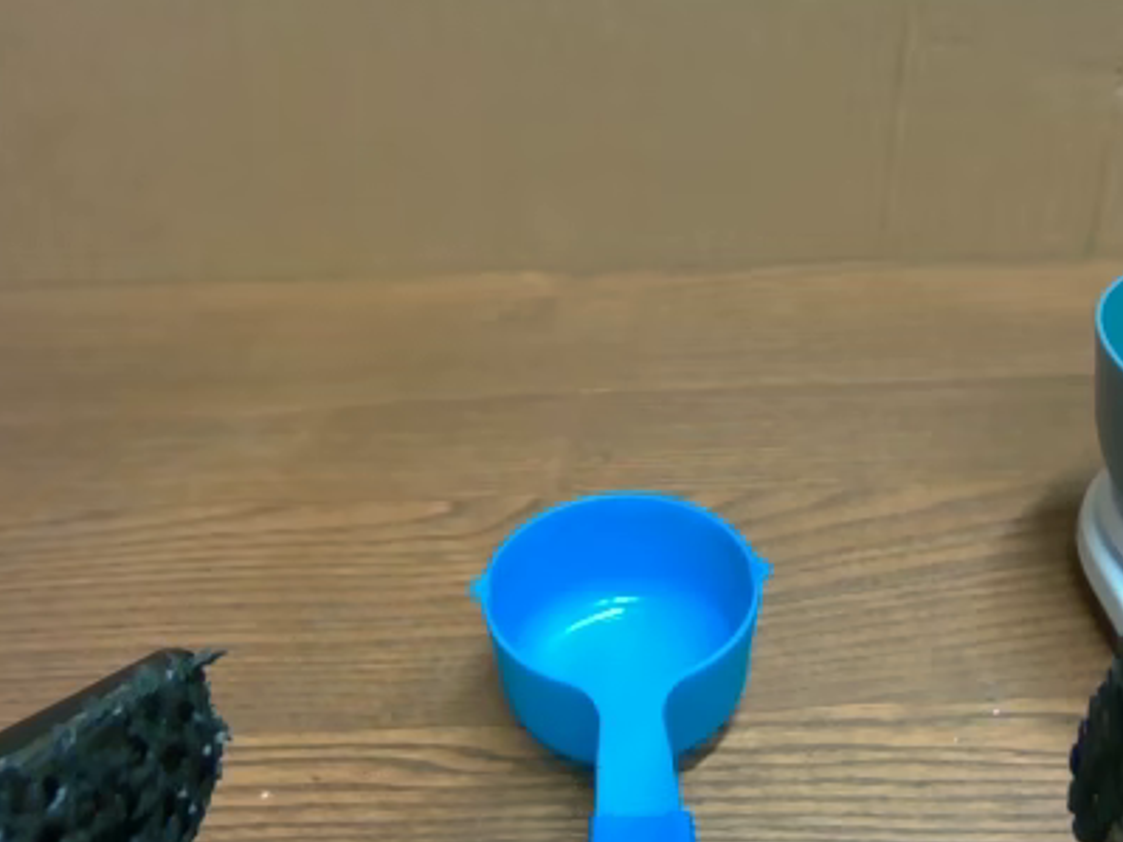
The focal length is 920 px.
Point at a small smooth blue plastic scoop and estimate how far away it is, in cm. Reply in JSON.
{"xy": [620, 587], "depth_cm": 33.1}
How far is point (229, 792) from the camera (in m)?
0.275
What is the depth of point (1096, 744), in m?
0.095
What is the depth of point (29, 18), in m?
0.525
